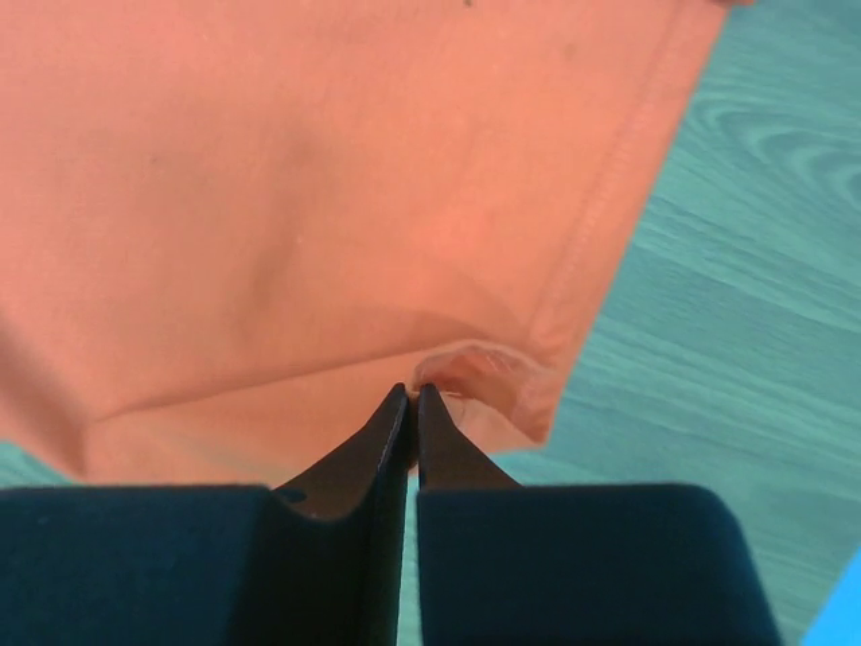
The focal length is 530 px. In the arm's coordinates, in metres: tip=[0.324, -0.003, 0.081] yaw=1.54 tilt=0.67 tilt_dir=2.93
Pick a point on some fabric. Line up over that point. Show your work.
Fabric: at (279, 209)
Spot straight below the gripper: (397, 342)
Error right in the picture: about -0.042 m
Error up in the picture: about 0.052 m
Picture right, in the arm's axes = (cos(yaw), sin(yaw)) = (cos(1.54), sin(1.54)) = (0.031, 1.000)
Picture up, in the arm's axes = (-sin(yaw), cos(yaw)) = (-1.000, 0.031)
Move = error right * picture right + error up * picture up = -0.042 * (0.031, 1.000) + 0.052 * (-1.000, 0.031) = (-0.053, -0.040) m
Target = tip + move = (0.324, -0.003) + (-0.053, -0.040) = (0.271, -0.043) m
Length of the move = sqrt((-0.053)^2 + (-0.040)^2) = 0.066 m
Lined up before the move (within 0.02 m)? 0.066 >= 0.02, so no
